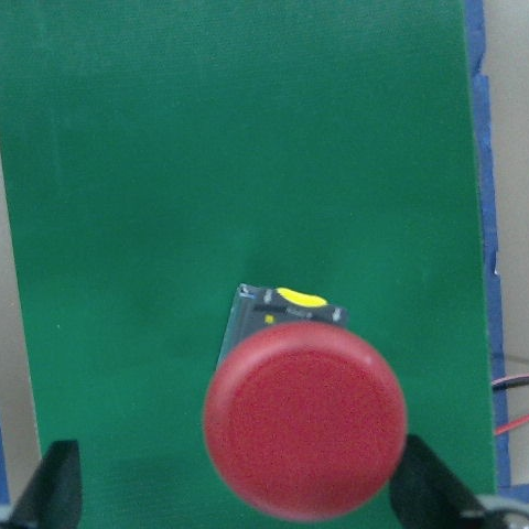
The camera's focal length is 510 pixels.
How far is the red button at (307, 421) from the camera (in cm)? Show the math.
Real size ≈ 5.0 cm
Endpoints: (204, 421), (406, 421)
Size in the image = 406 - 204 = 202 px
Depth = focal length * real size / size in the image = 510 * 5.0 / 202 = 12.6 cm
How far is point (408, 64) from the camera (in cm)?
15.8
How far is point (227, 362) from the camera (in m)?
0.13
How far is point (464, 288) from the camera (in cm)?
16.2
